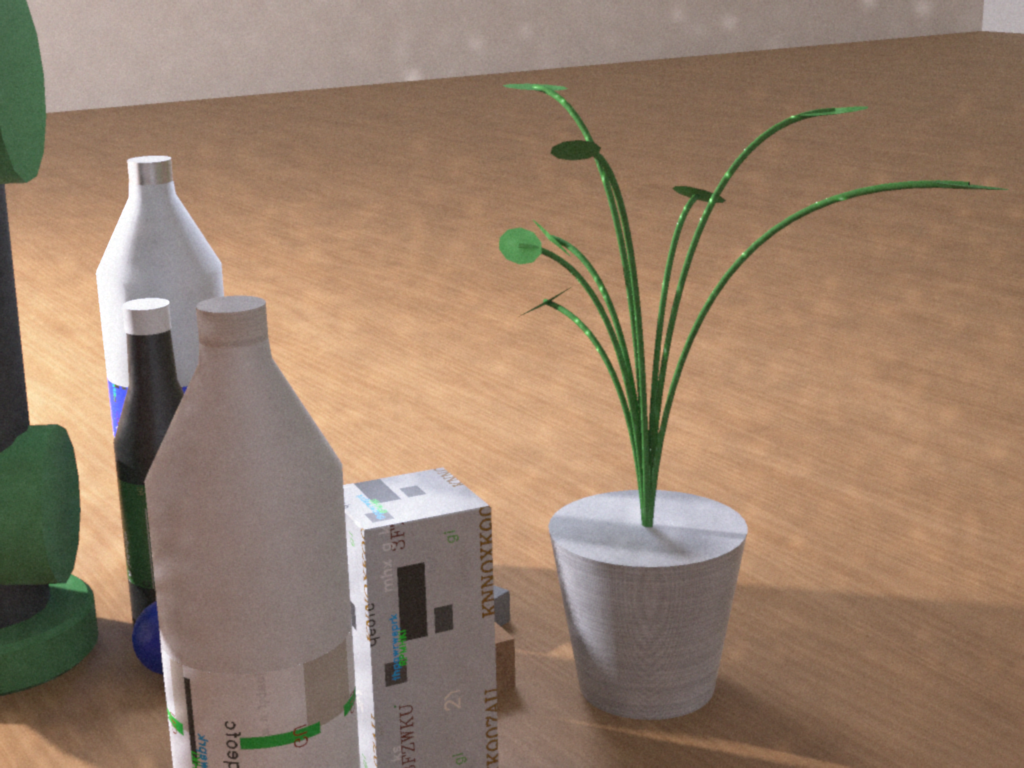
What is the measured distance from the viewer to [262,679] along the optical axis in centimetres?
66.2

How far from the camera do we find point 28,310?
1928 mm

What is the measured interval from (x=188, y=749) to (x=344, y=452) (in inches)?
28.06

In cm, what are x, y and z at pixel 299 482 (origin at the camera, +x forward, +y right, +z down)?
(65.0, -9.2, 4.2)

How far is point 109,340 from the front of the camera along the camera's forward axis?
1072 millimetres

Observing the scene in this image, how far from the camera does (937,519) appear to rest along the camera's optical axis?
1206 mm

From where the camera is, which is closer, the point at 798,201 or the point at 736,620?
the point at 736,620

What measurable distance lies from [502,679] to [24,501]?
1.048 ft

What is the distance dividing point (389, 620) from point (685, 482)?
1.930 ft

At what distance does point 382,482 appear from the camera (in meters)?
0.790

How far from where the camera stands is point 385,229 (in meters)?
2.376

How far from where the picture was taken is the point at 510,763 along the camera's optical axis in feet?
2.867

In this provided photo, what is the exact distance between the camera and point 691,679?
2.992ft

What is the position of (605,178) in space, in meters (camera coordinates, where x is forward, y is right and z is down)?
(0.898, 0.056, -0.123)

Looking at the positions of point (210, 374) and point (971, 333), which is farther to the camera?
point (971, 333)

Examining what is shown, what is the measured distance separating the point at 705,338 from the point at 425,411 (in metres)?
0.394

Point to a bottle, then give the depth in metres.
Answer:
(251, 563), 0.645 metres

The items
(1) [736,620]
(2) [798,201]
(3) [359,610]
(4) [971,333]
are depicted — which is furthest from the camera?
(2) [798,201]
